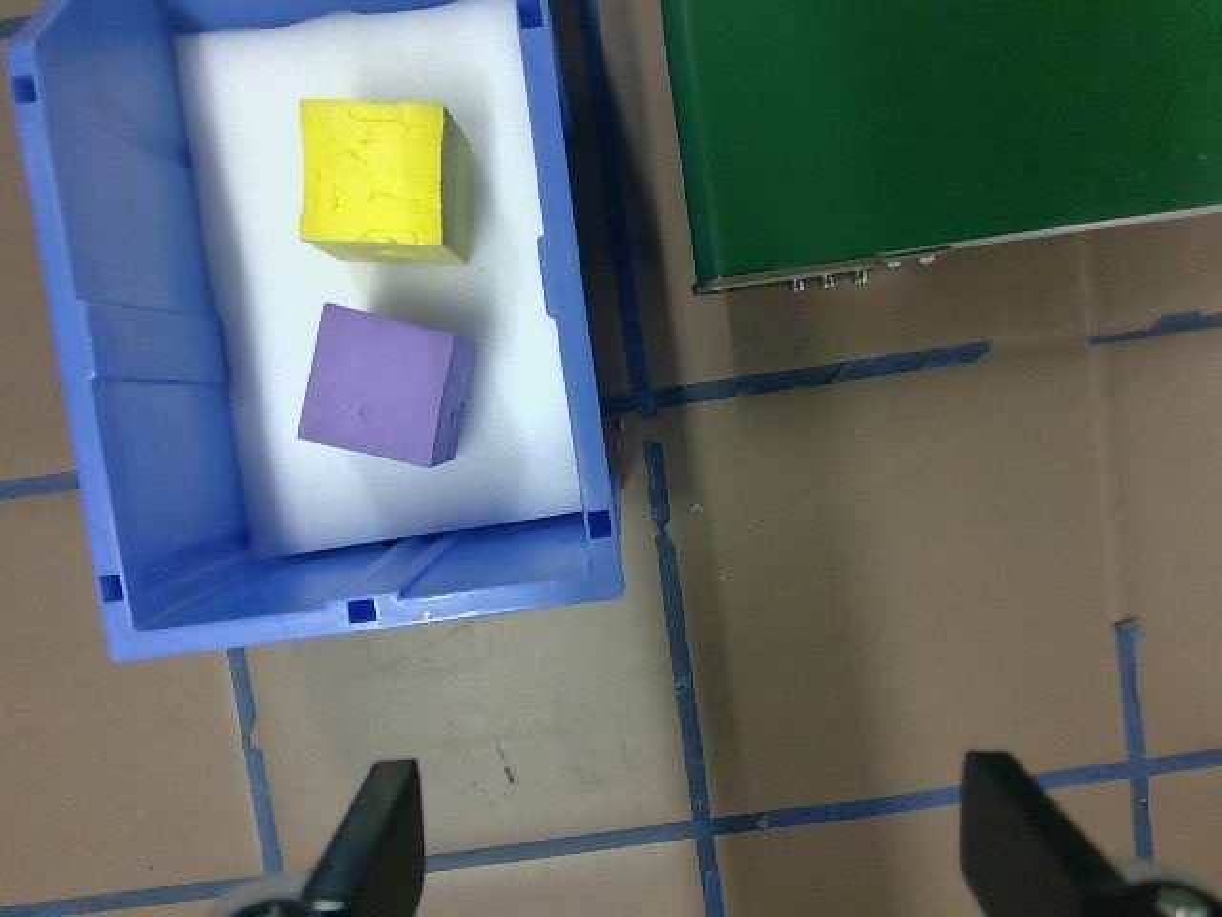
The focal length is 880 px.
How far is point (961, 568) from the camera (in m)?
0.464
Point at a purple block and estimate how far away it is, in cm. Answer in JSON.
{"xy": [386, 386], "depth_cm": 36.9}
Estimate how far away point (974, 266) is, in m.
0.450
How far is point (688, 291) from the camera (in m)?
0.455
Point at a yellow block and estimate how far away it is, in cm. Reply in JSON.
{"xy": [379, 178], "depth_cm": 36.6}
